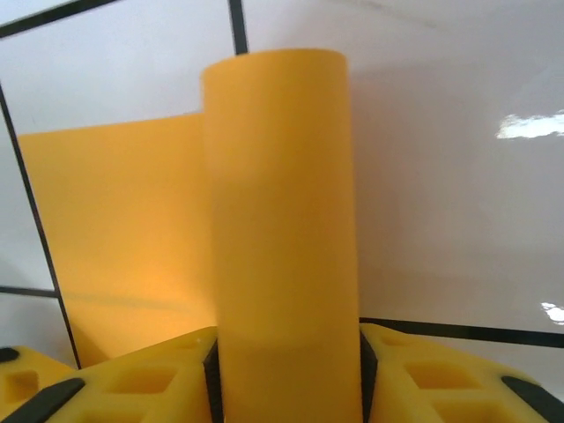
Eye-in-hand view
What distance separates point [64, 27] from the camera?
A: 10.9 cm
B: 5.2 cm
A
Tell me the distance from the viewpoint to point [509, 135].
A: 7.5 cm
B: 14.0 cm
A
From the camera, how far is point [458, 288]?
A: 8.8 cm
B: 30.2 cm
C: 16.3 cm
A
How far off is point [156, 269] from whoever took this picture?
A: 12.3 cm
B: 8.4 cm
A
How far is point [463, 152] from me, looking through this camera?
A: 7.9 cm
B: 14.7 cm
A
